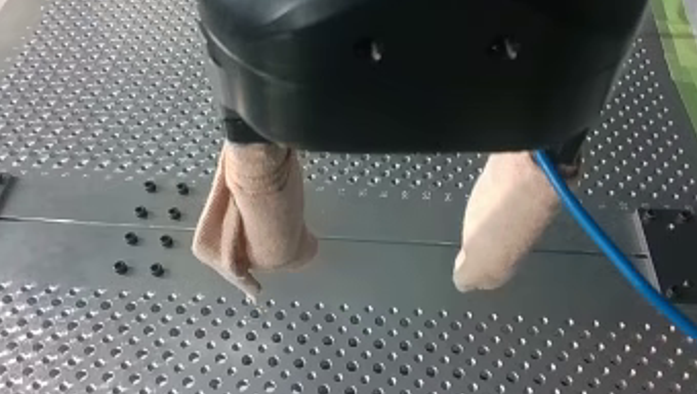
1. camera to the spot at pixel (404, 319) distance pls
19.5 in
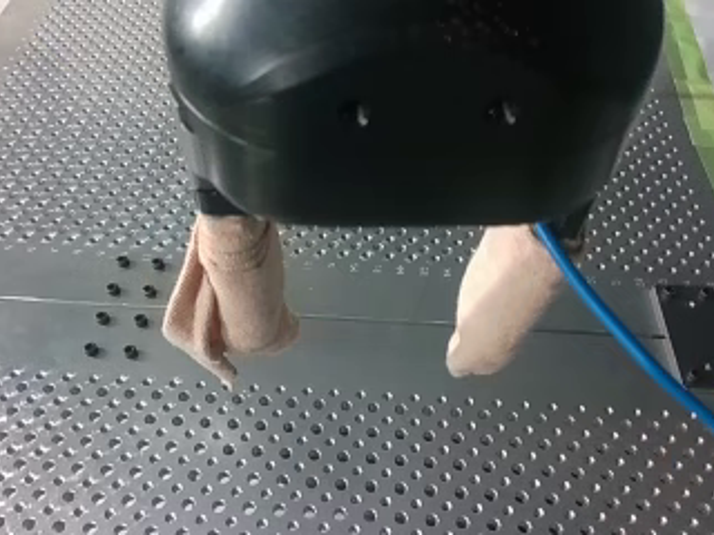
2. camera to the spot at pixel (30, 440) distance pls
18.3 in
